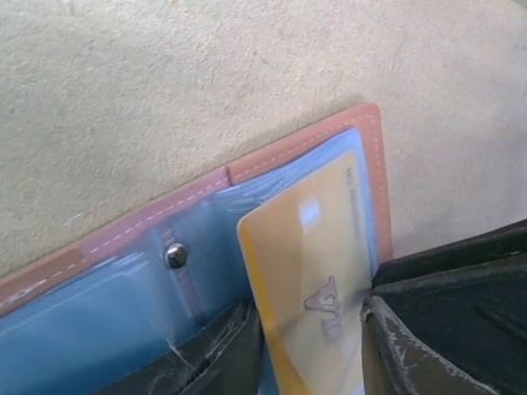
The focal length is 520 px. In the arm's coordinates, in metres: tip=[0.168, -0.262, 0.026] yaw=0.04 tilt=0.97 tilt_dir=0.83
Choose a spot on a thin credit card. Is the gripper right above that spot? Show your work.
Thin credit card: at (301, 234)
Going straight down, the gripper lands at: (286, 301)
Offset right in the picture ≈ 0.007 m
Offset up in the picture ≈ 0.020 m
Picture right, in the arm's axes = (cos(yaw), sin(yaw)) = (cos(0.04), sin(0.04)) = (0.999, 0.040)
Picture up, in the arm's axes = (-sin(yaw), cos(yaw)) = (-0.040, 0.999)
Move = offset right × picture right + offset up × picture up = 0.007 × (0.999, 0.040) + 0.020 × (-0.040, 0.999) = (0.006, 0.020) m
New position = tip + move = (0.168, -0.262) + (0.006, 0.020) = (0.174, -0.242) m
Length of the move = √(0.006² + 0.020²) = 0.021 m
Lined up (within 0.02 m)? 0.021 ≥ 0.02, so no
